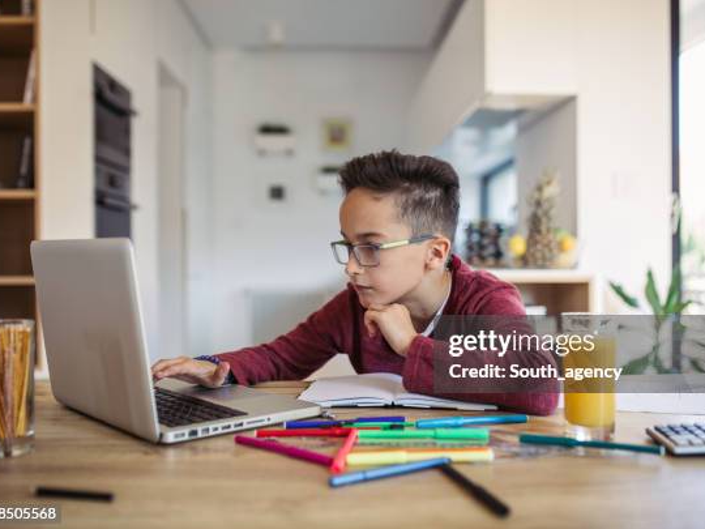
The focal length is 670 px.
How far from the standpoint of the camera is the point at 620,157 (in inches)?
116

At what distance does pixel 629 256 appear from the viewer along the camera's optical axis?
2.94 meters

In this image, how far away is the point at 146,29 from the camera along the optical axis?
149 inches

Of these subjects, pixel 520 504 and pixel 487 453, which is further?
pixel 487 453

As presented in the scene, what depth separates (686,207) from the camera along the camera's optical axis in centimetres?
306

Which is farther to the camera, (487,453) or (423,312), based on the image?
(423,312)

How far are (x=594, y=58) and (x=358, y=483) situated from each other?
8.92 feet

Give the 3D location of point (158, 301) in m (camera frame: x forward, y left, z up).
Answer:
(4.33, 1.25, -0.24)

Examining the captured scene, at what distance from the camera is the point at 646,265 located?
295 centimetres

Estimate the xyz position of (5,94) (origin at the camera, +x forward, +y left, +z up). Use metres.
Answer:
(3.07, 1.58, 0.78)

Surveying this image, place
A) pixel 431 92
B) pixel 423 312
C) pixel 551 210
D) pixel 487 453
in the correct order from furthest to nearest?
pixel 431 92
pixel 551 210
pixel 423 312
pixel 487 453

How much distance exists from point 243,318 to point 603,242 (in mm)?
3411

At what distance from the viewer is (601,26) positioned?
2912 mm

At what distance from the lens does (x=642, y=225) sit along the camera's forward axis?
9.65 feet

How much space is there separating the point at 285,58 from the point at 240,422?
16.8 ft

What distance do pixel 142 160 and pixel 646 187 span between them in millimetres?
2677

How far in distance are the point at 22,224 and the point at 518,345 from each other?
2.61 meters

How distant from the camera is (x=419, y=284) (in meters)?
1.32

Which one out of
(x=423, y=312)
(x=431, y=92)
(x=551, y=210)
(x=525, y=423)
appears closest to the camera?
(x=525, y=423)

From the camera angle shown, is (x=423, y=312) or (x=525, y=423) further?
(x=423, y=312)

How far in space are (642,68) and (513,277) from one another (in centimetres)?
117

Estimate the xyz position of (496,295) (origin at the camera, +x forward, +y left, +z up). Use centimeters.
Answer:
(127, -28, -6)

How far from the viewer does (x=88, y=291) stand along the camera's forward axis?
85 centimetres
